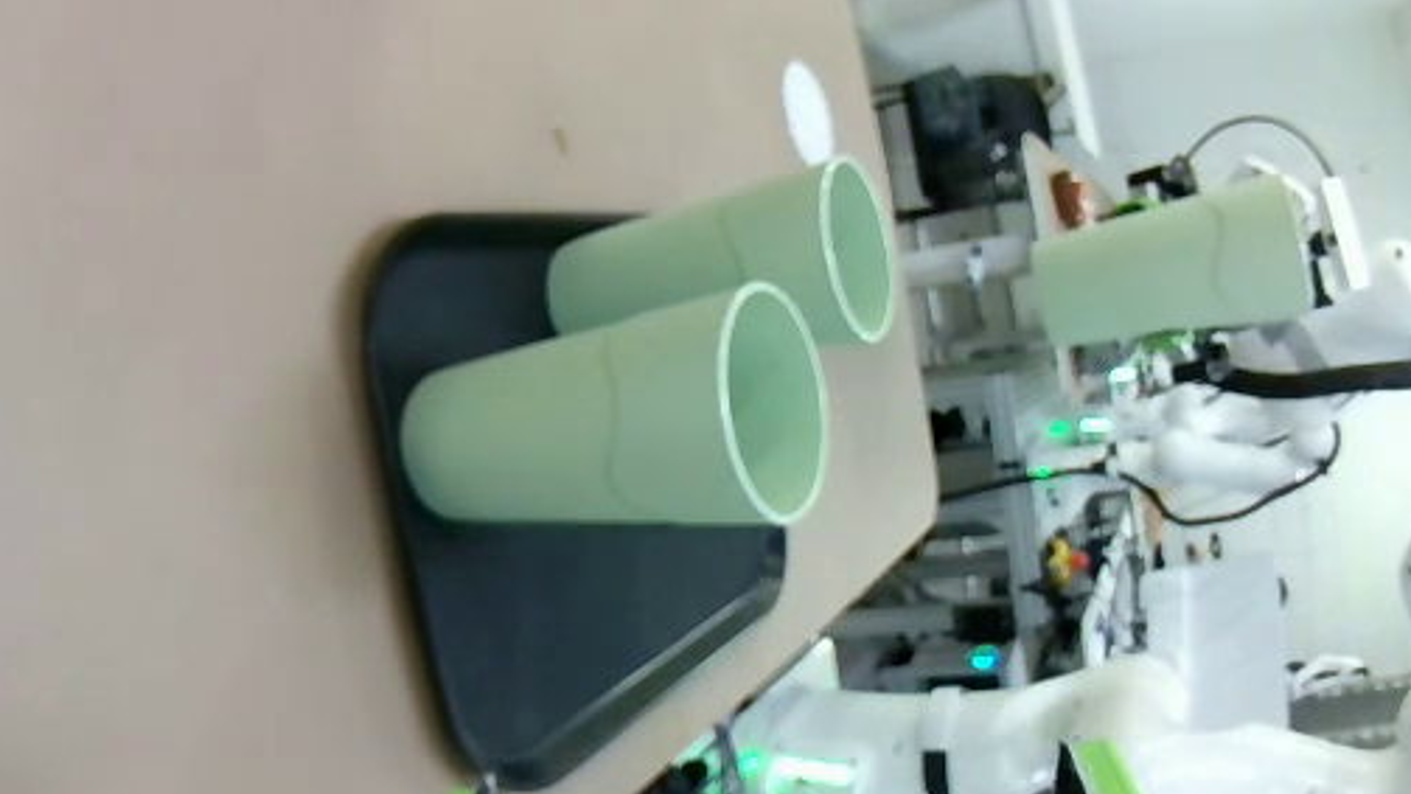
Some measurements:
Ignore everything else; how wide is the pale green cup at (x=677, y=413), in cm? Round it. 7 centimetres
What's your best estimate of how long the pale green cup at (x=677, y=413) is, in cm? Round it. 17 centimetres
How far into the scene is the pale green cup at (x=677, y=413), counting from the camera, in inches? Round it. 13 inches
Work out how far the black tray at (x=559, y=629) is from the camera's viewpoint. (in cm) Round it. 49 centimetres
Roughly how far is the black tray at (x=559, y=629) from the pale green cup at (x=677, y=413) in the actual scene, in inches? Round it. 8 inches
